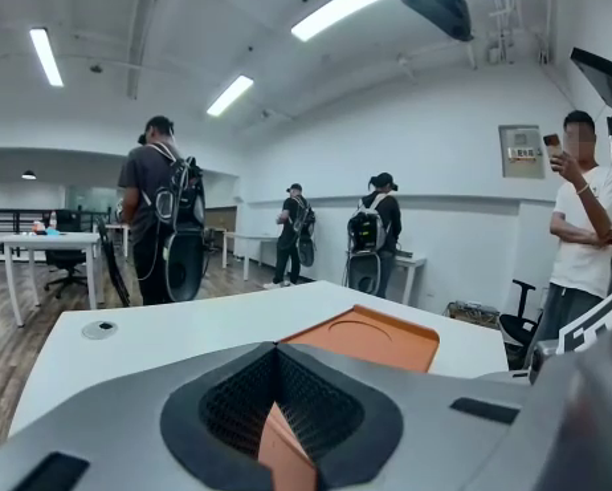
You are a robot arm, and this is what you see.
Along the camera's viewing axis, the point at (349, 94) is 269 cm out.
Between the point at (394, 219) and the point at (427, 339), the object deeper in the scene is the point at (394, 219).
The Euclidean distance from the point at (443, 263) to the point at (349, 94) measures 270 cm.
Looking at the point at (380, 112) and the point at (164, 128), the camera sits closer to the point at (164, 128).
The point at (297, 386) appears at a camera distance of 8 cm.
